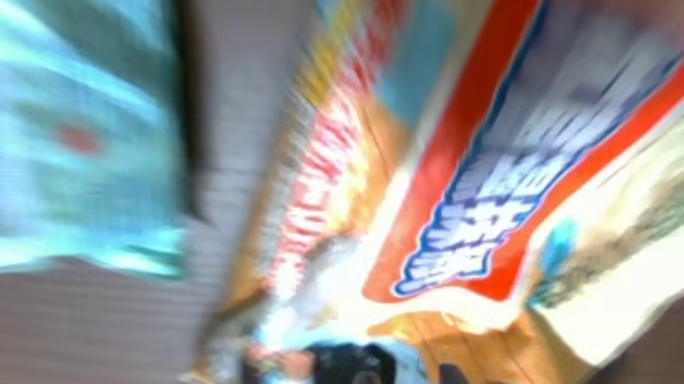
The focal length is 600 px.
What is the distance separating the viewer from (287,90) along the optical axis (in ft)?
0.50

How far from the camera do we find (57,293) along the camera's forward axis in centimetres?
18.9

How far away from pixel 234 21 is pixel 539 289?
0.329 ft

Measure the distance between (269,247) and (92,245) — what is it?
1.93 inches

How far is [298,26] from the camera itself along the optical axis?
0.15m

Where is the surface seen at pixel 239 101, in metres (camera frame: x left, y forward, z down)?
(0.026, 0.156, -0.023)

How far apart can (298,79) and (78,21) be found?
5.1cm

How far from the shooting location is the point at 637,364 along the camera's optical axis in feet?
0.62

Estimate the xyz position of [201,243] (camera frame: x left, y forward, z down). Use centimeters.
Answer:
(4.0, 17.7, 1.5)

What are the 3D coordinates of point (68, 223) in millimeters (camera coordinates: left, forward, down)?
(57, 131, 7)

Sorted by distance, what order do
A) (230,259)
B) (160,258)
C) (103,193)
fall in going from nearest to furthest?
1. (103,193)
2. (160,258)
3. (230,259)

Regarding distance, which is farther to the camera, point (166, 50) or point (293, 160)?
point (293, 160)

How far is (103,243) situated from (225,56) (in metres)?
0.05

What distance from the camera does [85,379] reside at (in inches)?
8.09

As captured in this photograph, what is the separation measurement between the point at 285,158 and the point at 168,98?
0.04 meters

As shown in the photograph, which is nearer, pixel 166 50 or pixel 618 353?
pixel 166 50

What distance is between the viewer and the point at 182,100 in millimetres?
156

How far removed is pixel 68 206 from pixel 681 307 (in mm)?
173

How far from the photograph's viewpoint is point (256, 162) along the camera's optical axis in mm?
163

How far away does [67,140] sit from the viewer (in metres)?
0.12

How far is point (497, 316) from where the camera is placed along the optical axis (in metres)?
0.15

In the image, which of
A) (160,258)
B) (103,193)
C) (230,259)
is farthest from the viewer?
(230,259)

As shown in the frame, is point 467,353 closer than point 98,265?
Yes
